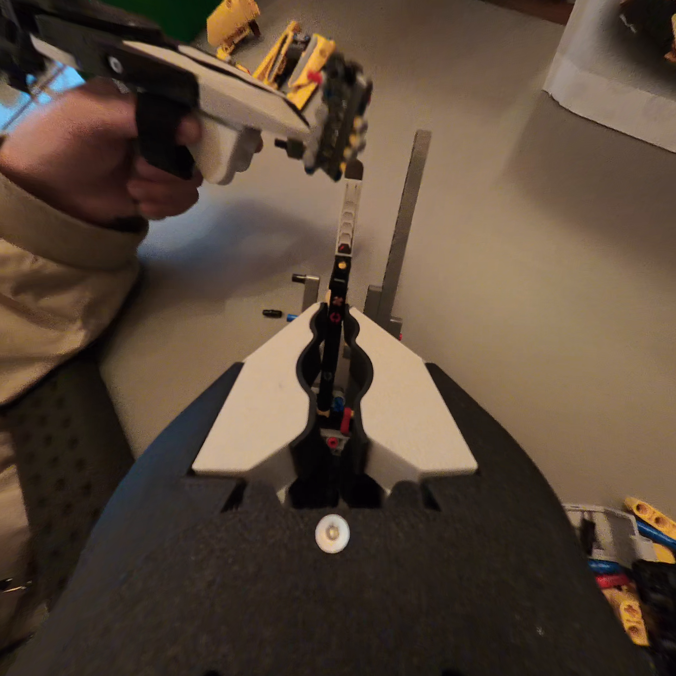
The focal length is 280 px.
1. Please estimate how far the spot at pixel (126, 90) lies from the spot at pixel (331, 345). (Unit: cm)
Roughly 20.3 centimeters.
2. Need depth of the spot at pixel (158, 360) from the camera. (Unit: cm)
Roughly 26.1 centimeters.
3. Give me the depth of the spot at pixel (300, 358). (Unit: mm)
Roughly 97 millimeters.
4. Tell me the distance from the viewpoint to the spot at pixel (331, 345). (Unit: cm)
Roughly 14.1 centimeters.
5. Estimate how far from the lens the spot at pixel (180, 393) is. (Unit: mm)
Roughly 245 millimeters.
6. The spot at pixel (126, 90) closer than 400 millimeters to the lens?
Yes.
